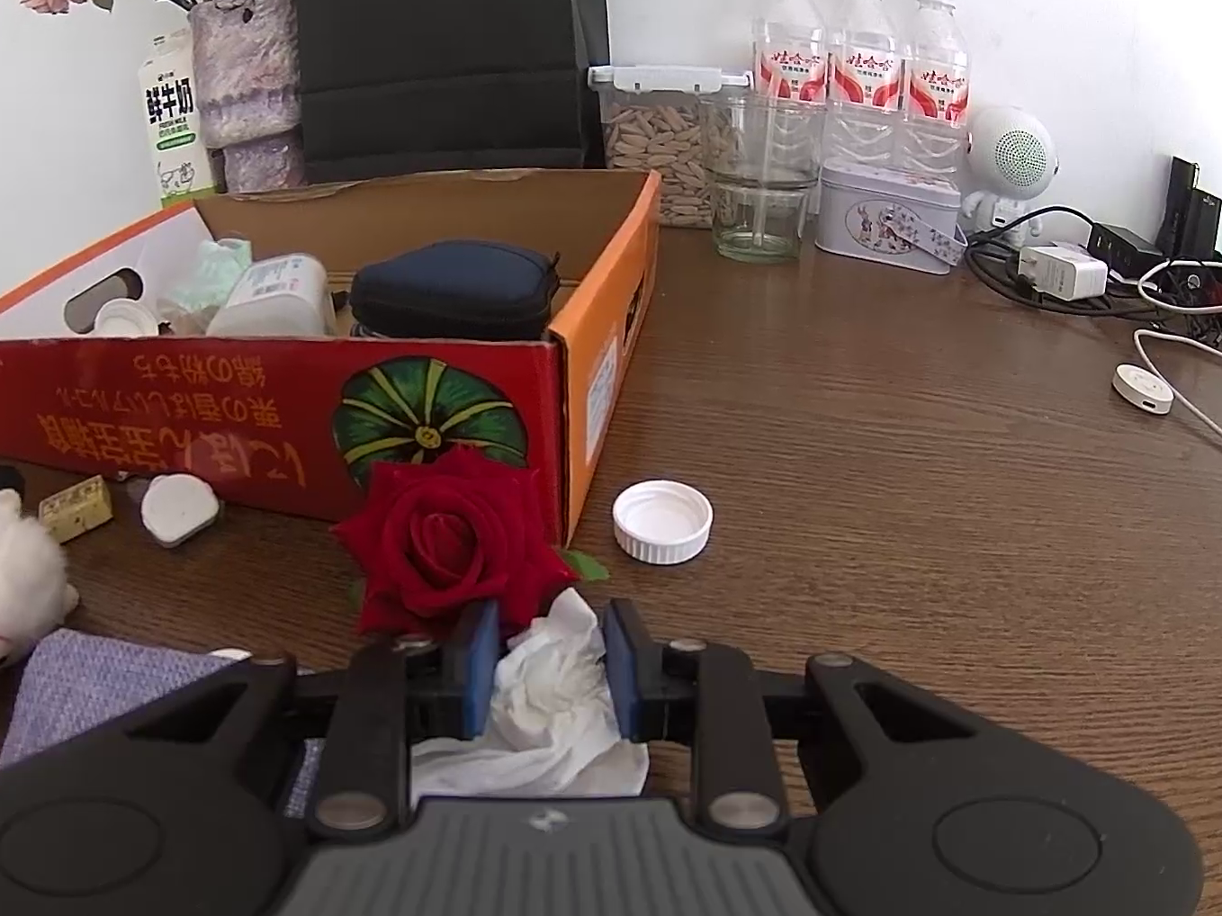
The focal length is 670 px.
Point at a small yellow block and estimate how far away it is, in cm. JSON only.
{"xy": [74, 508], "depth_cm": 21.4}
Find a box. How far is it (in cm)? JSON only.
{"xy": [189, 427], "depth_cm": 20.8}
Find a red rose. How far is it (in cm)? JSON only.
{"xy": [450, 535], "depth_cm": 14.6}
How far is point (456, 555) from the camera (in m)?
0.14
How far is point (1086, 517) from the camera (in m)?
0.20
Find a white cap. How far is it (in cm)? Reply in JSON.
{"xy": [661, 522], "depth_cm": 20.3}
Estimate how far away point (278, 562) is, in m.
0.20
